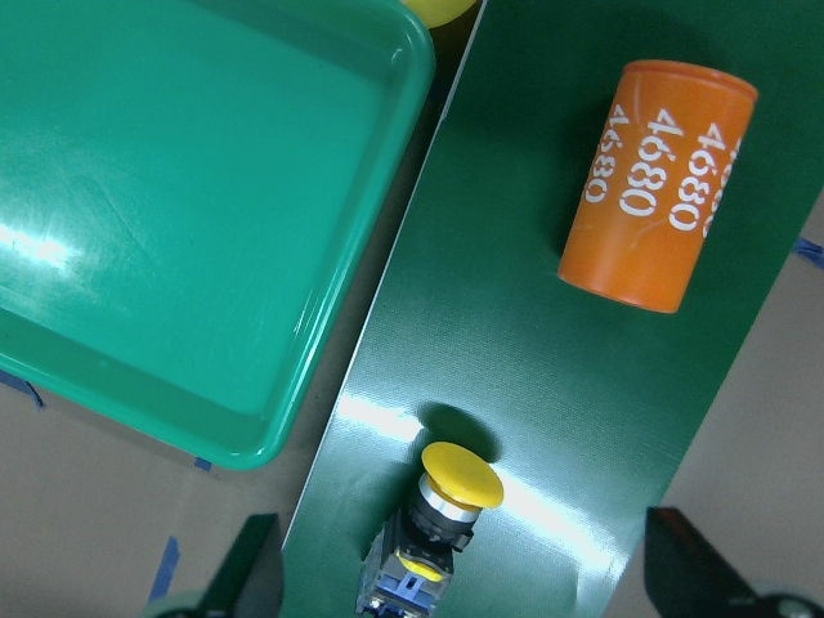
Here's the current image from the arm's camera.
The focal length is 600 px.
How far across, left or right, is the yellow button at pixel (461, 475) from the jaws? Right: 0.8 cm.
